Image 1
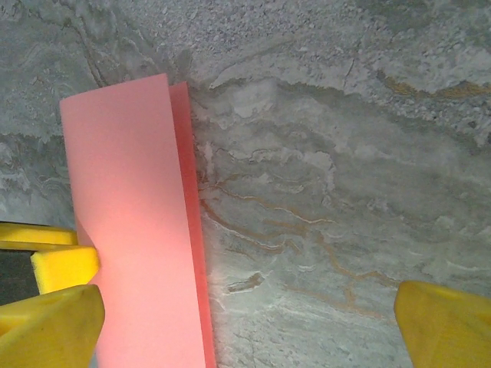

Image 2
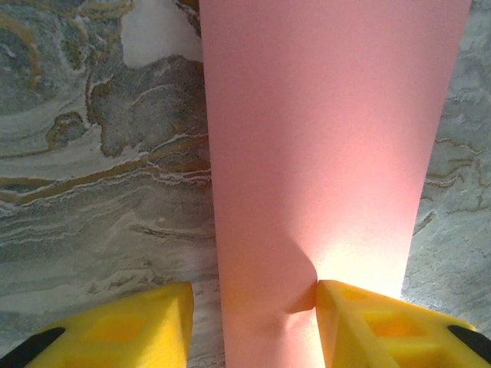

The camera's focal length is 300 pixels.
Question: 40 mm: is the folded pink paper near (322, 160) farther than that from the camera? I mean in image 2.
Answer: Yep.

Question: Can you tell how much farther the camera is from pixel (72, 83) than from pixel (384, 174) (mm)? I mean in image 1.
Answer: Around 112 mm.

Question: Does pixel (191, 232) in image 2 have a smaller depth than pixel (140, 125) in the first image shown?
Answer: Yep.

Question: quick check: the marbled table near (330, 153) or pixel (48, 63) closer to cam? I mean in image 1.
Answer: The marbled table near (330, 153).

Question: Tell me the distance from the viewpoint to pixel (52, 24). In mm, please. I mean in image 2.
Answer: Around 66 mm.

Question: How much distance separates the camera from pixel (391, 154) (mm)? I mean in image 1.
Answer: Around 111 mm.

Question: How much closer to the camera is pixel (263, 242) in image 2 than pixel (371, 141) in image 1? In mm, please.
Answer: 27 mm.

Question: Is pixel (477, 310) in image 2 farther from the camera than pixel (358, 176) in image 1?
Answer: Yep.

